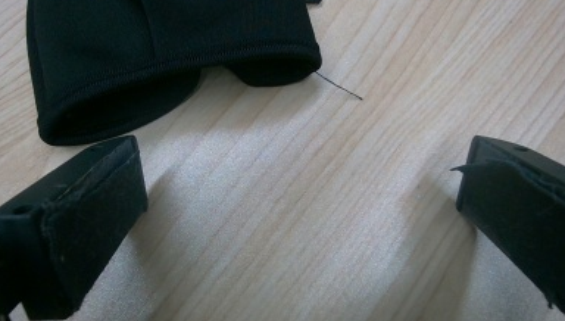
In the comparison between the point at (41, 102) and the point at (400, 2), the closer to the camera is the point at (41, 102).
In the comparison between the point at (352, 53) and the point at (169, 304), the closer to the camera is the point at (169, 304).
In the comparison between the point at (105, 149) and the point at (47, 161), the closer to the camera is the point at (105, 149).
Measured from the camera, the point at (436, 267) is 8.9 cm away.
